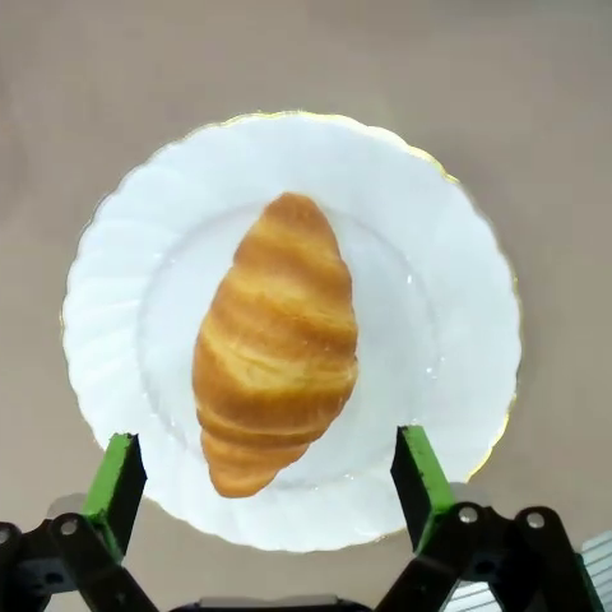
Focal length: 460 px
> need width of the bread
Report lengths in millimetres.
About 65 millimetres across.
> What's the distance from my viewpoint to the round white plate? Report lengths in millimetres.
It's roughly 187 millimetres from the lens.
> The bread at (x=276, y=347) to the round white plate at (x=434, y=292), how far? Report lengths in millimetres.
Best guess: 75 millimetres.
